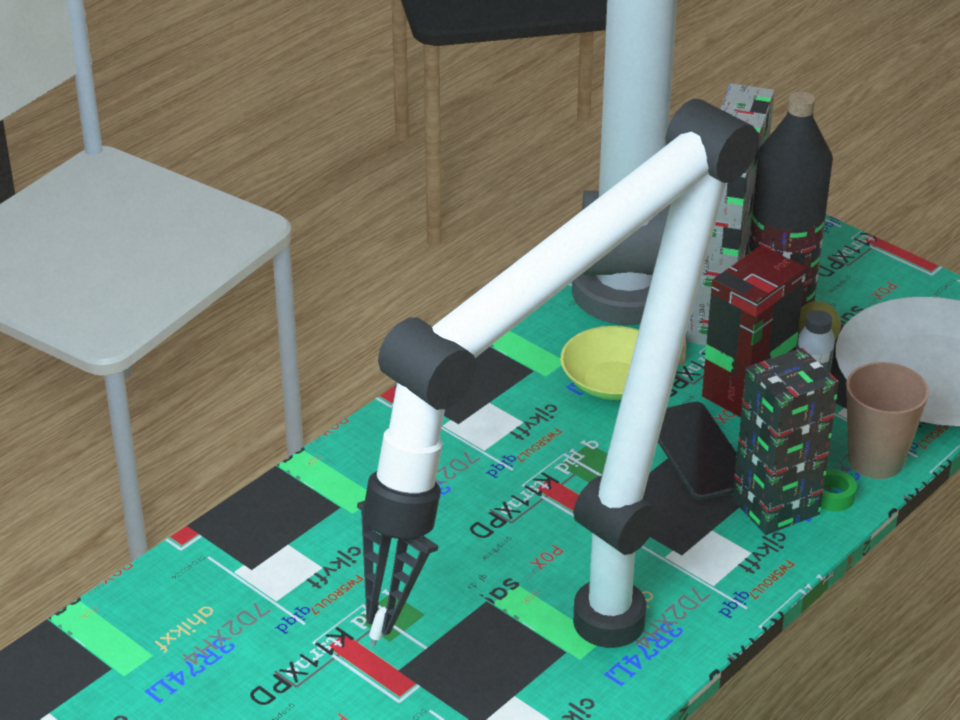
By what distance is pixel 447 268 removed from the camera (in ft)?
12.600

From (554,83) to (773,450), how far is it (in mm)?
2289

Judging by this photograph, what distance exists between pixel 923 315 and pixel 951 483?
881mm

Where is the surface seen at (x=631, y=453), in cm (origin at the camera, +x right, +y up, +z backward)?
(14.7, -9.1, -200.1)

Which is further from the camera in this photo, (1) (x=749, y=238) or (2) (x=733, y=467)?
(1) (x=749, y=238)

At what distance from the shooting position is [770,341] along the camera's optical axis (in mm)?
2378

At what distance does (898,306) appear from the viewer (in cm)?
256.2

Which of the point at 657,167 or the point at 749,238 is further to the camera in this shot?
the point at 749,238

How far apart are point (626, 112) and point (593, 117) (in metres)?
1.867

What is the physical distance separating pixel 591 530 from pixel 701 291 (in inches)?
20.48

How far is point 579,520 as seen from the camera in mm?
2062

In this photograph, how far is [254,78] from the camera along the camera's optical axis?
14.378 feet

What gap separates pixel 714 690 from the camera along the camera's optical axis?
2.115m

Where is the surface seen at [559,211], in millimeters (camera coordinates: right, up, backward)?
(154, 288, -3990)

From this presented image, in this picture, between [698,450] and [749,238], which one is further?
[749,238]

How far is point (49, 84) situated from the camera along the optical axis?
3160 mm

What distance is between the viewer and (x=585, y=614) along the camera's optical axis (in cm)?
211.9
